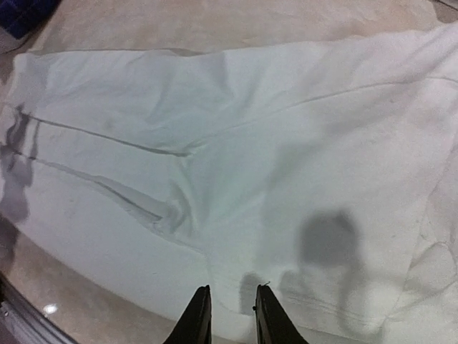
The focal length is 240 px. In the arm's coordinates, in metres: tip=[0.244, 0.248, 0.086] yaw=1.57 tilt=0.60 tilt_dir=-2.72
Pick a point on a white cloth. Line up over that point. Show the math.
White cloth: pixel (287, 165)
Where the gripper would land: (261, 256)
Offset right in the picture: about 0.020 m
Offset up in the picture: about 0.064 m
Picture right, in the arm's axes = (cos(yaw), sin(yaw)) = (cos(1.57), sin(1.57)) = (0.001, 1.000)
Picture up, in the arm's axes = (-sin(yaw), cos(yaw)) = (-1.000, 0.001)
Move = offset right * picture right + offset up * picture up = 0.020 * (0.001, 1.000) + 0.064 * (-1.000, 0.001) = (-0.064, 0.020) m
Goal = tip + move = (0.244, 0.248) + (-0.064, 0.020) = (0.180, 0.268) m
Length of the move = sqrt((-0.064)^2 + 0.020^2) = 0.067 m
Lined up already (within 0.02 m)? 0.067 >= 0.02, so no
